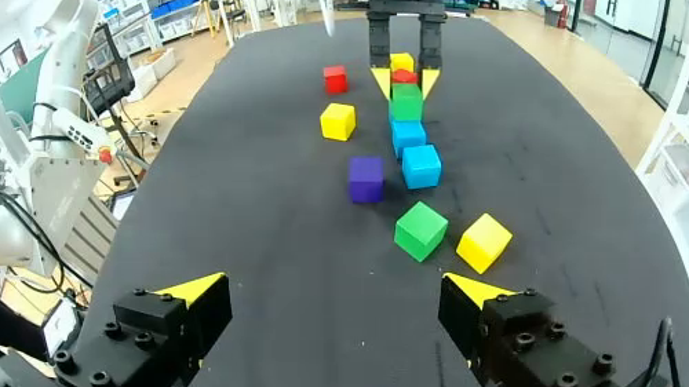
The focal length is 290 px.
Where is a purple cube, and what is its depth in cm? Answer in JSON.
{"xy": [365, 168], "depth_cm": 26.1}
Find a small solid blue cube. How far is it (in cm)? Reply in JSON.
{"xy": [420, 164], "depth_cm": 25.9}
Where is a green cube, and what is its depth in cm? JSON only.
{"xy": [420, 230], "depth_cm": 21.0}
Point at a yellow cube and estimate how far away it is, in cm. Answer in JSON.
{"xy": [484, 240], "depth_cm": 19.6}
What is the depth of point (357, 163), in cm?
26.6
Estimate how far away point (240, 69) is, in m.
0.528
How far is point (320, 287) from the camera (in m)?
0.217
